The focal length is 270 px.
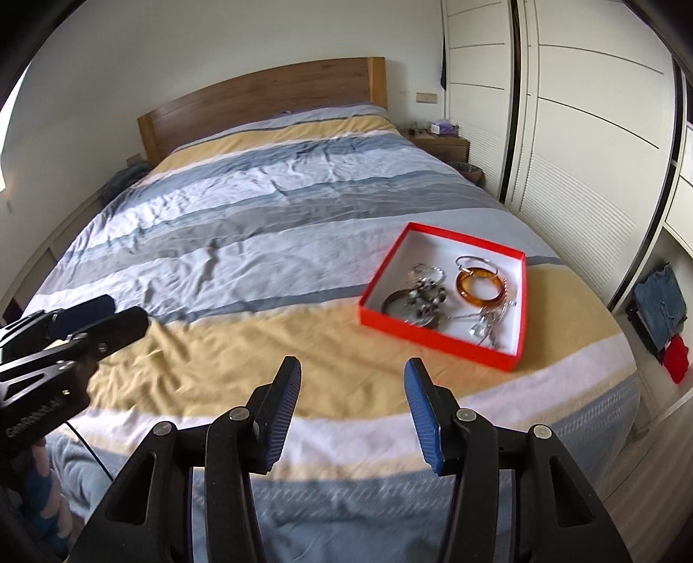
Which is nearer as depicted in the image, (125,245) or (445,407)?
(445,407)

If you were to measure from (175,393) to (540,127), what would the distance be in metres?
1.568

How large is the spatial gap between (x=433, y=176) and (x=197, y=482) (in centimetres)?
84.0

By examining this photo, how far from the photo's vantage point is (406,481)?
0.198 metres

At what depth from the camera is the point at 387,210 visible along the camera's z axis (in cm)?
54.3

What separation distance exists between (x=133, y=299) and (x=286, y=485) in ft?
1.538

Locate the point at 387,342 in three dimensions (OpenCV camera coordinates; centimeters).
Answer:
(4.3, 5.8, 32.2)

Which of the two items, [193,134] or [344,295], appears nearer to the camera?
[344,295]

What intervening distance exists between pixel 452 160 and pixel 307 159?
1.153 meters

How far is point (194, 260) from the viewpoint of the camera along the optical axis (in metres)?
0.485

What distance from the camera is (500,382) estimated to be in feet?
0.862

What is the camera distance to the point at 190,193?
2.707ft

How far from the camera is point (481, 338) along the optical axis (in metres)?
0.311

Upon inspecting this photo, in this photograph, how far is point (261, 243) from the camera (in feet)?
1.631

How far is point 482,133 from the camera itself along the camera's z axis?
1.323 metres

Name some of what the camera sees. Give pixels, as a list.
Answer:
- amber bangle [479,286]
- silver bangle [474,261]

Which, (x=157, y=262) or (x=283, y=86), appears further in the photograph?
(x=283, y=86)

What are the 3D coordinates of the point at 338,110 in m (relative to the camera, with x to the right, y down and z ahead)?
(-0.081, -1.130, 1.351)
